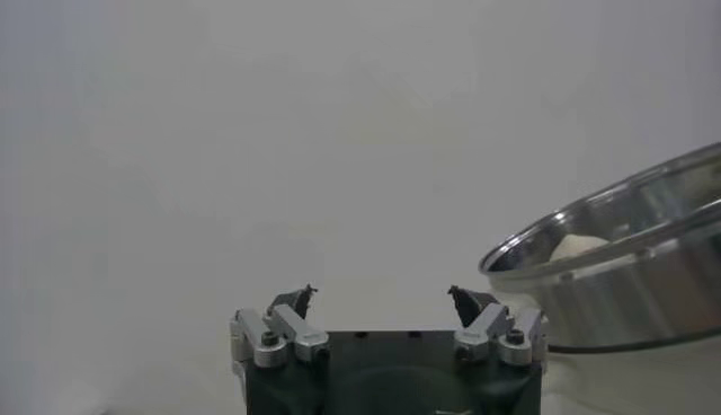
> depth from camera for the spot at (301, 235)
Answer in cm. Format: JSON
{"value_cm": 62.8}
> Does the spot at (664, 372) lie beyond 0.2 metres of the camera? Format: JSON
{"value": true}
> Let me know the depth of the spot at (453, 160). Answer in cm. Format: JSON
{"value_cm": 69.3}
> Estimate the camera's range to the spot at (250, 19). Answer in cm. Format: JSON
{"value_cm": 65.0}
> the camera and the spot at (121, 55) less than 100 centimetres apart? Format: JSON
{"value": true}
